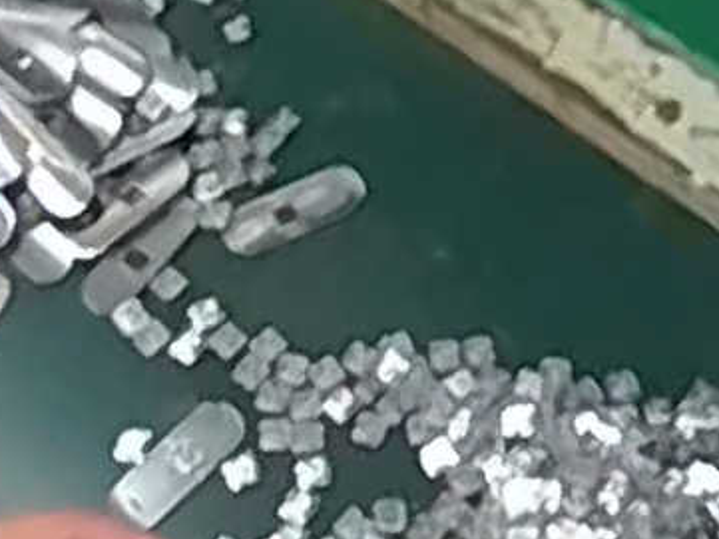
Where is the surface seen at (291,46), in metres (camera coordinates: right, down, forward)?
(-0.025, -0.081, 0.566)

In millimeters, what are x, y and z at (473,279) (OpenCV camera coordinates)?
(39, 3, 525)

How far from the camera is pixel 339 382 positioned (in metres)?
0.51

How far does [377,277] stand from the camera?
20.68 inches

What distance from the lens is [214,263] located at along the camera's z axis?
0.53m

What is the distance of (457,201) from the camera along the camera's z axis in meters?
0.54

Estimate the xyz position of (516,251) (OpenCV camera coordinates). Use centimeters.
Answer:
(5.4, -0.6, 52.8)

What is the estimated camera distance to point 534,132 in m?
0.55

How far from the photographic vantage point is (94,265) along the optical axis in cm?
52.7

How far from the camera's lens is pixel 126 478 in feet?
1.62

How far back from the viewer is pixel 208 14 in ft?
1.87

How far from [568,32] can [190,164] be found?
146 mm

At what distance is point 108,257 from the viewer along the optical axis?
528mm

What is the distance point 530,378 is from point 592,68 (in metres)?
0.12

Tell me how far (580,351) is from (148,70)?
18.2 cm

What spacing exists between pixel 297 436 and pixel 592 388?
9.7 cm
